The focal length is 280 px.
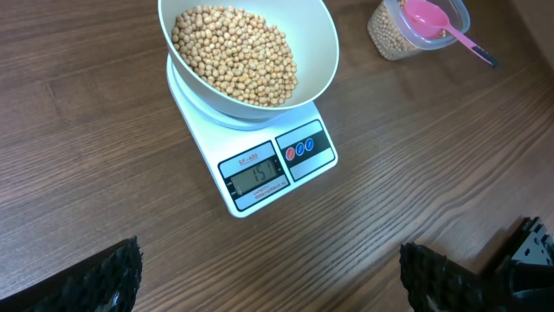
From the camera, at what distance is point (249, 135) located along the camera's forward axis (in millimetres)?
303

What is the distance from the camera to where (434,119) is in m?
0.465

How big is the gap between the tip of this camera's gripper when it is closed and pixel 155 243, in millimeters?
209

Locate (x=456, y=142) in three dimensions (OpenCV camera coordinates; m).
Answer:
(0.303, -0.024, 0.471)

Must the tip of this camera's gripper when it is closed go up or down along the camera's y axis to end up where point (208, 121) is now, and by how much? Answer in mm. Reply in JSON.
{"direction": "up", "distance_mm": 70}

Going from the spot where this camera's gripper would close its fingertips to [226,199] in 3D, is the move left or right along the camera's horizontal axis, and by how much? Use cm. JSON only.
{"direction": "left", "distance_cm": 5.0}

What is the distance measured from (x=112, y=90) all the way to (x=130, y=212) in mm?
125

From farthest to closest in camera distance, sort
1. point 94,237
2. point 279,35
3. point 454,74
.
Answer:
point 454,74 → point 279,35 → point 94,237

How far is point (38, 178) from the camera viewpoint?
0.794ft

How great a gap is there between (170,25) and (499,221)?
557 mm

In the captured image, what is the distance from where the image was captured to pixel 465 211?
0.437 m

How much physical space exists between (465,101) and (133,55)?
542 mm

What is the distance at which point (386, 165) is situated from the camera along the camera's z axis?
0.397 metres

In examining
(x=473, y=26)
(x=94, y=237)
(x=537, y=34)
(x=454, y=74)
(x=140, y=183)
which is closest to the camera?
(x=94, y=237)

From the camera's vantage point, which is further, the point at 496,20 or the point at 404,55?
the point at 496,20

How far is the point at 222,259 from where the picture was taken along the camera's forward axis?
0.283 m

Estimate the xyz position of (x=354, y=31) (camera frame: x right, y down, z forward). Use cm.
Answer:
(12.2, -19.9, 44.5)

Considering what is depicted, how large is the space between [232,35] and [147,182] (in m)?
0.170

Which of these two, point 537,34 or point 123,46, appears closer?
point 123,46

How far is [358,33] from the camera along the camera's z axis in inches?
17.60

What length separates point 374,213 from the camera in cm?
36.8

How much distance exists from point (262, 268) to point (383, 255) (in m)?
0.163

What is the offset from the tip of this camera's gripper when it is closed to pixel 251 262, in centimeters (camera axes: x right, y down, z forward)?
(-2.6, 7.6, 19.7)

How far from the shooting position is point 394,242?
37.0cm

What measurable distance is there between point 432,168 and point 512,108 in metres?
0.299

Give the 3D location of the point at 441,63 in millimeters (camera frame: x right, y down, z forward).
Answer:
(300, -171, 511)

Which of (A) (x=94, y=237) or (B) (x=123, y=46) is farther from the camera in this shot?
(B) (x=123, y=46)
